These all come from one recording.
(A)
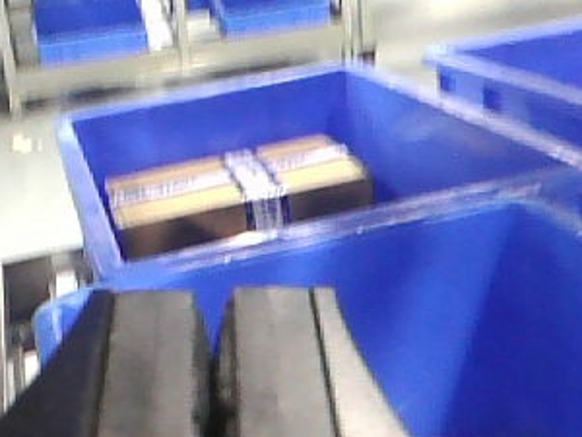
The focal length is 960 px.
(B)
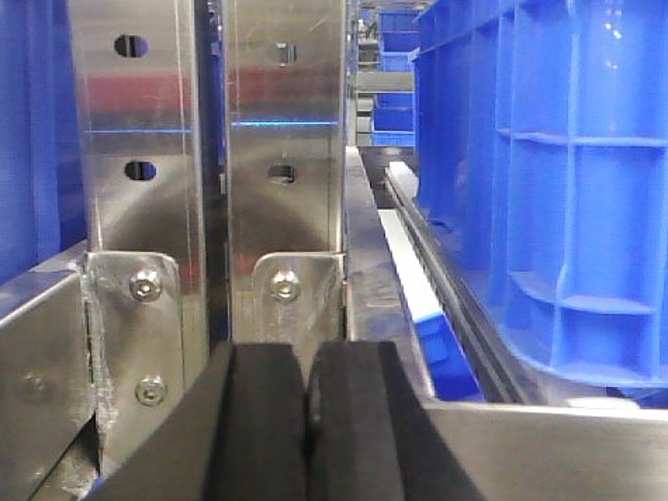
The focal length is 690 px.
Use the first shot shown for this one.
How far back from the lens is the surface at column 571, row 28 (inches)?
44 inches
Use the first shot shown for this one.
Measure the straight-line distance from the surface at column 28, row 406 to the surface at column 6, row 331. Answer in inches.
34 inches
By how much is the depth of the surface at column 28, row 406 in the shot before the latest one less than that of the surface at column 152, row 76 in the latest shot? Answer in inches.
7 inches
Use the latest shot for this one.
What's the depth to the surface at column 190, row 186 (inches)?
11 inches
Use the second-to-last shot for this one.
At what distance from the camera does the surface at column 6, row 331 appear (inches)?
36 inches
